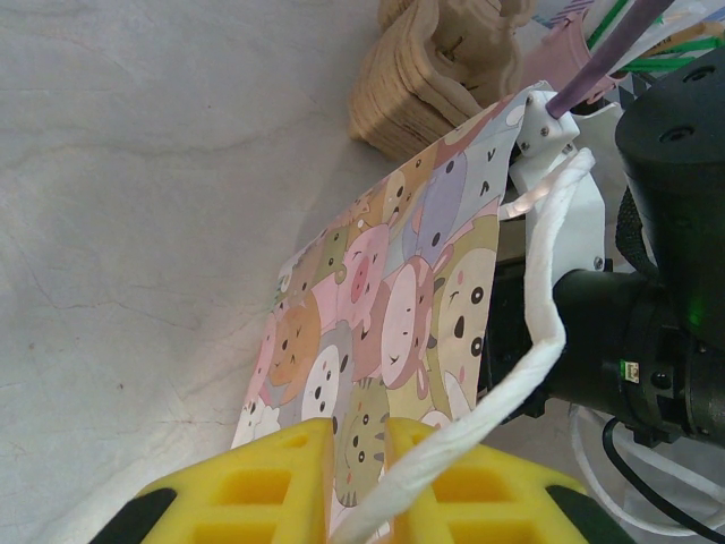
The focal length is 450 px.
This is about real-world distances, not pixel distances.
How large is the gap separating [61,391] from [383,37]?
36.3 centimetres

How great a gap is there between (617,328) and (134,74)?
0.380m

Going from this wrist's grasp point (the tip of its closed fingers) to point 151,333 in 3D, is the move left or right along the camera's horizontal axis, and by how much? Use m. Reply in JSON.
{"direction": "left", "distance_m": 0.150}

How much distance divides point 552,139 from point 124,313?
0.295m

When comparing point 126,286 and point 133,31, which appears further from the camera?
point 133,31

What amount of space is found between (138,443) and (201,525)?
0.294m

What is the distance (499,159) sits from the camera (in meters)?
0.146

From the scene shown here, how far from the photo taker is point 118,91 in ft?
1.132

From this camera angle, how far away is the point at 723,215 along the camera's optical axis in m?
0.088

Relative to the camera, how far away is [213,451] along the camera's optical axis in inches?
12.92

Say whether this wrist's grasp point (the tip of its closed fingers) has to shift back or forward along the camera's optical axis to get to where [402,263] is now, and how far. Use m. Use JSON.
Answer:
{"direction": "forward", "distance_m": 0.088}

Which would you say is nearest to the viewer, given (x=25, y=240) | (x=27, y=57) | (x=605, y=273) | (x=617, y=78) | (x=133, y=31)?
(x=605, y=273)

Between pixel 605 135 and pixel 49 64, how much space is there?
1.224ft

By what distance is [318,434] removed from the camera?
0.264 ft

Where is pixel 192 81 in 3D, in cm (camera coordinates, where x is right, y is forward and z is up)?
(-14.0, 37.6, 16.4)

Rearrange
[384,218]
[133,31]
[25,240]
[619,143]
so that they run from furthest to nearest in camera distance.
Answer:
1. [133,31]
2. [25,240]
3. [384,218]
4. [619,143]

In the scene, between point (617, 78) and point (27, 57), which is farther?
point (617, 78)

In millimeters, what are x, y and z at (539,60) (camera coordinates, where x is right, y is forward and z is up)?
(224, 538, 259)

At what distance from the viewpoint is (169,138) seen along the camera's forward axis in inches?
14.06

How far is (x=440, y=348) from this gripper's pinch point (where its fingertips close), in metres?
0.054

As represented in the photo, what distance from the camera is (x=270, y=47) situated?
16.60 inches

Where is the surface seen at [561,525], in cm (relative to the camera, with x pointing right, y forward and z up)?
(2.5, 5.4, -3.1)

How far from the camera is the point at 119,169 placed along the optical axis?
334 millimetres

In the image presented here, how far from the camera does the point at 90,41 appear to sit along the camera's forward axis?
342mm

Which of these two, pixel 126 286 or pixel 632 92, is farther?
pixel 632 92

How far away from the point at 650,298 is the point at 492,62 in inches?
11.79

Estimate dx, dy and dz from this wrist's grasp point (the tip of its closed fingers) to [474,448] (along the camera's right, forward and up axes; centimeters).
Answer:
(1.9, -2.0, 0.6)
